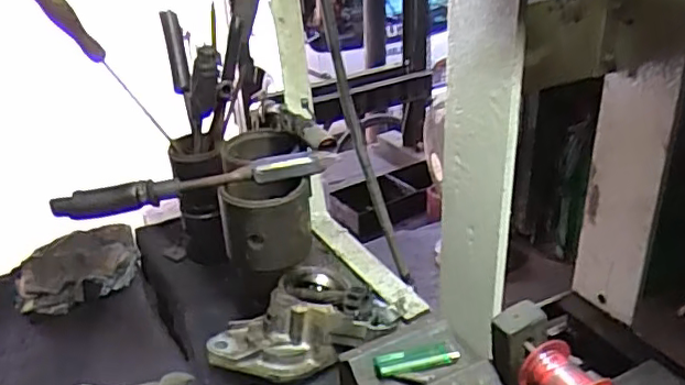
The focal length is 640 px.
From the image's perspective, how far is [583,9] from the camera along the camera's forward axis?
902 millimetres

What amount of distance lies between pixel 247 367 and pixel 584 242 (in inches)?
28.21

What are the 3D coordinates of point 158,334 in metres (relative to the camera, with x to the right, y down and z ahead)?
(-0.240, 0.185, 0.815)

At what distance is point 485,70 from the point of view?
2.623 feet

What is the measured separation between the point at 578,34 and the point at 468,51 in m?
0.21

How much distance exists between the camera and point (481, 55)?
0.80m

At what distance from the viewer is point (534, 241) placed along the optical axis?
7.682 ft

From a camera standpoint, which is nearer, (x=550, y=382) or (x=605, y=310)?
(x=550, y=382)

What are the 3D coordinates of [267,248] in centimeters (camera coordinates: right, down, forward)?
(-7.5, 5.5, 62.7)

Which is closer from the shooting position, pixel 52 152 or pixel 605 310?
pixel 52 152

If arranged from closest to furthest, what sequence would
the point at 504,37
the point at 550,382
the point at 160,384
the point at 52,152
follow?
the point at 550,382 < the point at 160,384 < the point at 504,37 < the point at 52,152

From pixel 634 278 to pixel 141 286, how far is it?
78.0 cm

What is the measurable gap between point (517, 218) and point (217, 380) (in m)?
1.79

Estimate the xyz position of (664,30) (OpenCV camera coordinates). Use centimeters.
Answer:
(43.8, -22.1, 89.2)

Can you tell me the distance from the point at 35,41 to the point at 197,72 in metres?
0.22

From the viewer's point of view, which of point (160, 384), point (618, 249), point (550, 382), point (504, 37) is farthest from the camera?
point (618, 249)

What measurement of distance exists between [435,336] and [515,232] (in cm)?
179.8

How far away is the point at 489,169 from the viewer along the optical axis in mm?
820

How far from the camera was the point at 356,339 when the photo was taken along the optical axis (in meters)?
0.67

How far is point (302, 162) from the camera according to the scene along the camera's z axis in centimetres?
63.0

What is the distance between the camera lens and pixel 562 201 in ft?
7.26

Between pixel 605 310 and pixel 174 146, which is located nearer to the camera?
pixel 174 146

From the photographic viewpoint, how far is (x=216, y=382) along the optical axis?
716 millimetres
